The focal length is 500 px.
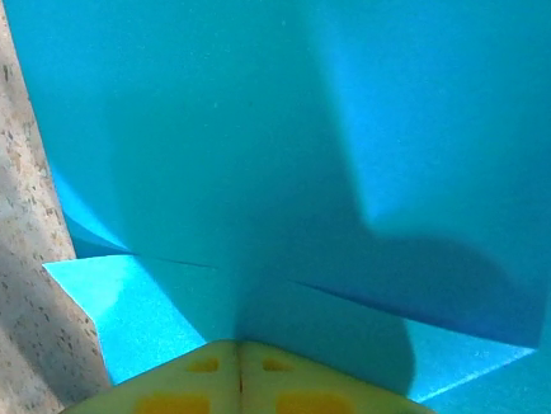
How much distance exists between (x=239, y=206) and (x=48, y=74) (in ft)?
0.197

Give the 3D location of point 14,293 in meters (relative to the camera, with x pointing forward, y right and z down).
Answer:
(0.163, -0.089, 0.030)

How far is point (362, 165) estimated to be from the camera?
2.64 inches

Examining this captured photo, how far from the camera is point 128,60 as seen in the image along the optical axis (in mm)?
91

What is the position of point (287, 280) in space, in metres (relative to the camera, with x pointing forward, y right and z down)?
(0.082, 0.002, 0.012)

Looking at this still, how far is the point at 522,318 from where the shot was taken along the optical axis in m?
0.060

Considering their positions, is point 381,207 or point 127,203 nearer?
point 381,207

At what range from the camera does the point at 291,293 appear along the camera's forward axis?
0.272 feet

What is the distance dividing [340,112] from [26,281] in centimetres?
12.9

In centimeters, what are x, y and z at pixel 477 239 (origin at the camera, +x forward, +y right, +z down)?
(6.0, 2.4, 0.4)

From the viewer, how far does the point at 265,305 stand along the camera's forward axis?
0.087 metres

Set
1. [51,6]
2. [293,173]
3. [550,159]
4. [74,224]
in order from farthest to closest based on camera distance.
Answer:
[74,224] → [51,6] → [293,173] → [550,159]

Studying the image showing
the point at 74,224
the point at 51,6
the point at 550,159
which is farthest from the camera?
the point at 74,224

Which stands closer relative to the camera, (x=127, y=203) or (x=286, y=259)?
(x=286, y=259)

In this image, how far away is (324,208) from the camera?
0.073 m

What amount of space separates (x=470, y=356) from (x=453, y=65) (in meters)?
0.036

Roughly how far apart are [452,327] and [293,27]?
4.5 centimetres

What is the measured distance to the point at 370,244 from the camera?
7.0 centimetres

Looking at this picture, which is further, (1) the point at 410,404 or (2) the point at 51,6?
(2) the point at 51,6

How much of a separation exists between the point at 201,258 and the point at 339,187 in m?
0.035

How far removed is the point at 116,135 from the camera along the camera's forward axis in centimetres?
10.0

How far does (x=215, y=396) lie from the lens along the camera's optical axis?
7.1 centimetres

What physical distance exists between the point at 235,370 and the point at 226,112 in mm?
41
